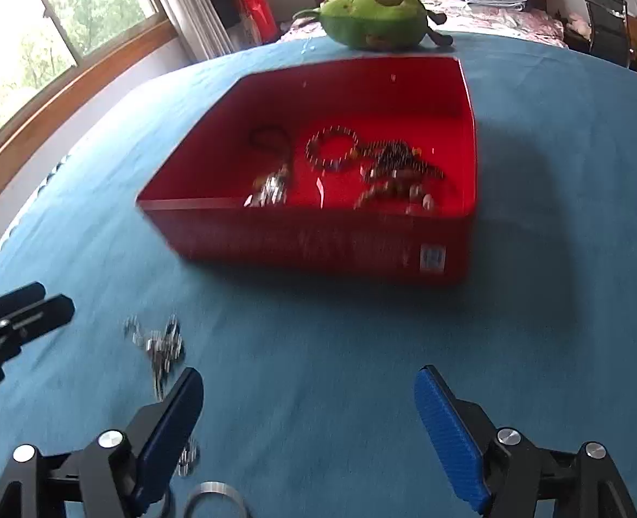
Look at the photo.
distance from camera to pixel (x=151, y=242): 30.7 cm
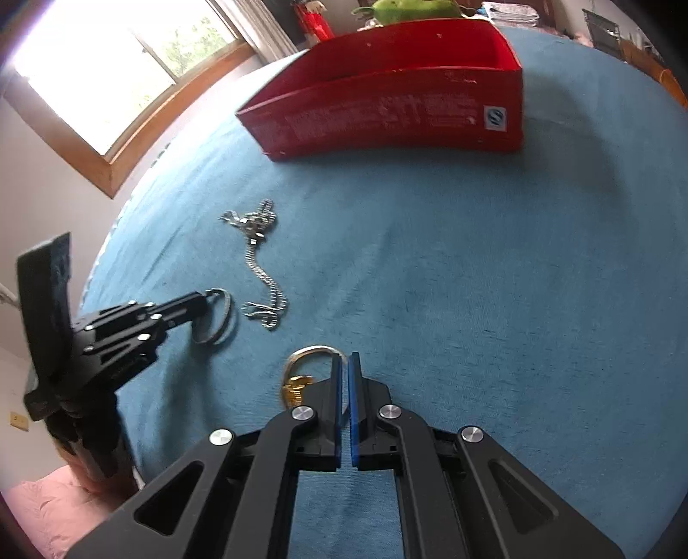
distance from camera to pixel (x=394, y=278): 14.5 cm
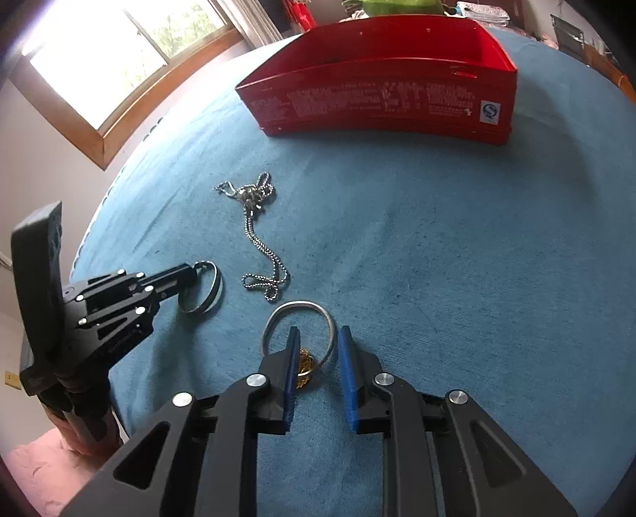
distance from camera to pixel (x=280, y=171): 20.0 cm
